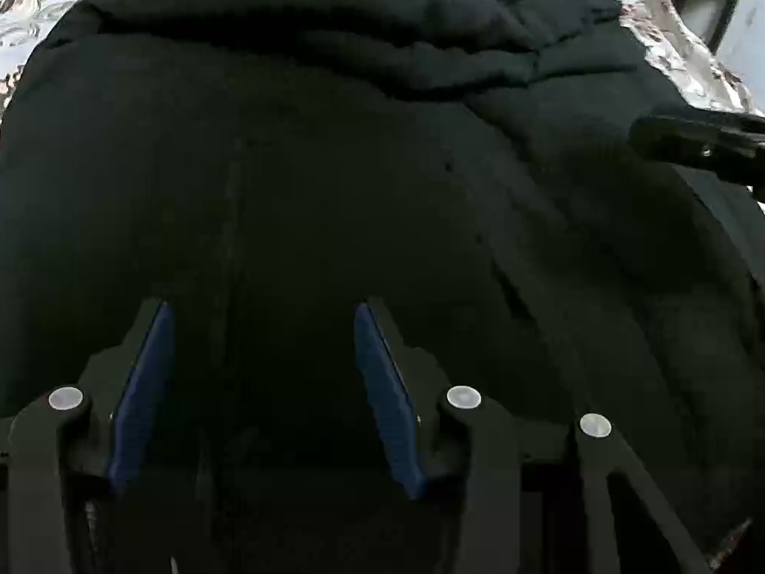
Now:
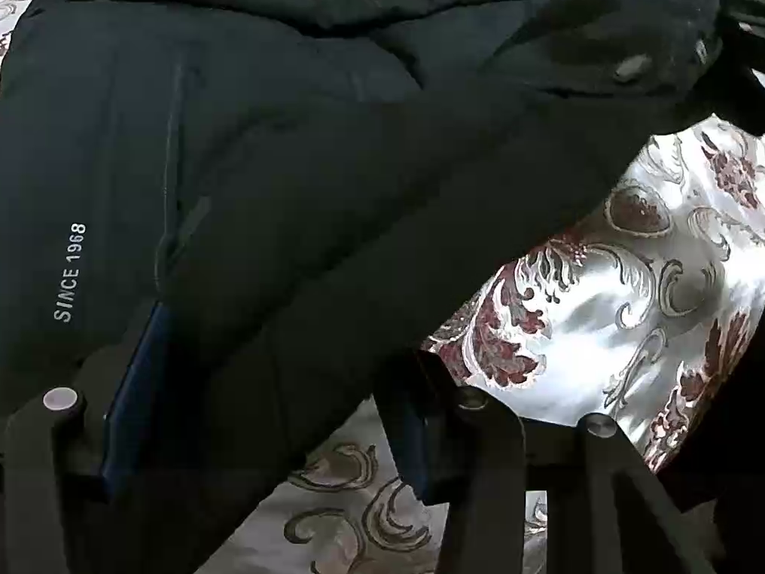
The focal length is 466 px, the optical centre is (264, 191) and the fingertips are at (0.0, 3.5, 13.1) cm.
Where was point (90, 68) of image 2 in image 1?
[122, 124]
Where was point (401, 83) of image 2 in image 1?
[513, 169]
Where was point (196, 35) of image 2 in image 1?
[259, 90]
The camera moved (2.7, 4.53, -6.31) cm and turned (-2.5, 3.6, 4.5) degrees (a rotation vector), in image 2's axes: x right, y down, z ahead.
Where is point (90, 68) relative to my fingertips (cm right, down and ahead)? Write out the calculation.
In image 1: (122, 124)
Lens distortion: too large to triangulate
Depth ≈ 25.7 cm
Right of the camera ≈ -10.4 cm
Down from the camera ≈ -7.3 cm
Offset = (right, down, depth) - fingertips = (-10.4, -7.3, 25.7) - (0.0, 3.5, 13.1) = (-10.4, -10.8, 12.6) cm
Between the fingers? no
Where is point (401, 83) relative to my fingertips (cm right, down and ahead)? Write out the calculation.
In image 1: (513, 169)
Lens distortion: too large to triangulate
Depth ≈ 31.1 cm
Right of the camera ≈ 9.6 cm
Down from the camera ≈ -7.6 cm
Offset = (right, down, depth) - fingertips = (9.6, -7.6, 31.1) - (0.0, 3.5, 13.1) = (9.6, -11.1, 18.0) cm
Between the fingers? no
